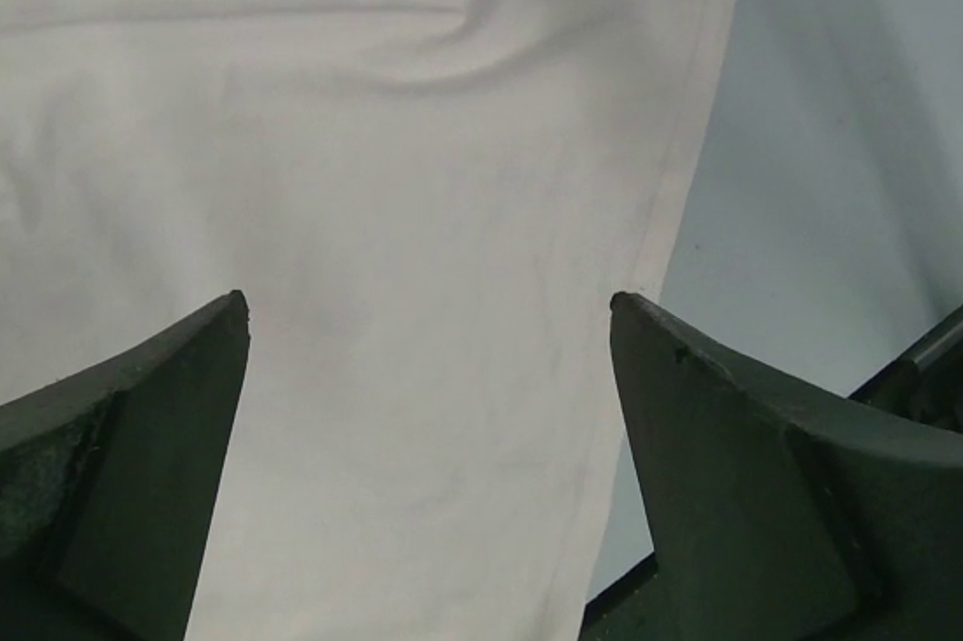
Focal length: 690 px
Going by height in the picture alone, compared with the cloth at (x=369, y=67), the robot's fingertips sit lower.
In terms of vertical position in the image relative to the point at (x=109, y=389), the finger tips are further up.
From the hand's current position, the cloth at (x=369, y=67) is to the left.
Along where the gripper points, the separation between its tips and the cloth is 0.200 m.
